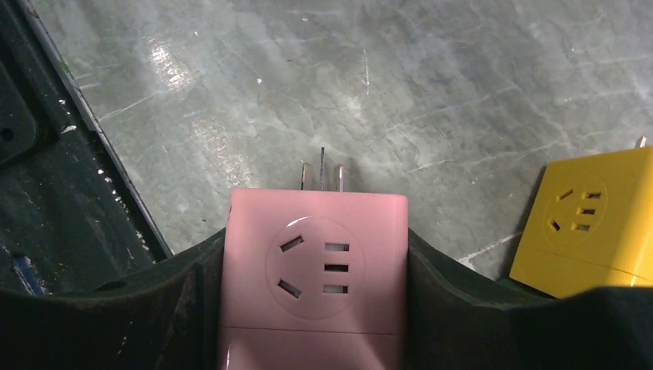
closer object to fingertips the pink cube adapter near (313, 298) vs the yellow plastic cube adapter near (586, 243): The pink cube adapter.
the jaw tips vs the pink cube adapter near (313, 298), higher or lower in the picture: Higher.
